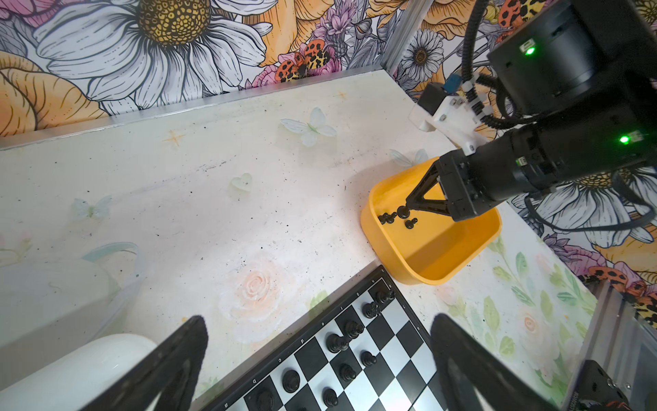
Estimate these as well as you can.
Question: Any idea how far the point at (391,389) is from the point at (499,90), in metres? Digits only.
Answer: 0.331

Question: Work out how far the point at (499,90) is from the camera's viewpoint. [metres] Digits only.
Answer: 0.210

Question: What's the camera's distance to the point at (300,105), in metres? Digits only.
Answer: 0.513

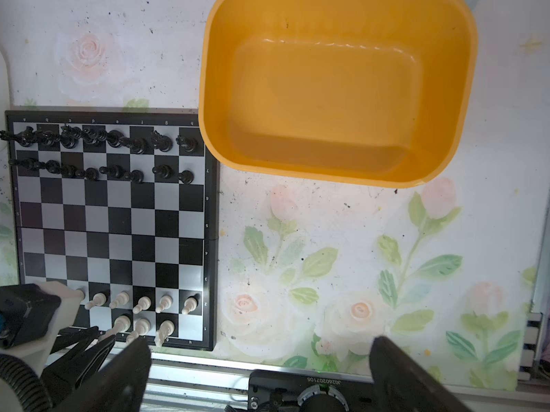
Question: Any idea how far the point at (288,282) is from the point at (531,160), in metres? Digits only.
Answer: 0.310

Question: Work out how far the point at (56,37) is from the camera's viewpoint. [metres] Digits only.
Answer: 0.292

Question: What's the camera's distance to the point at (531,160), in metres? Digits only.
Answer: 0.287

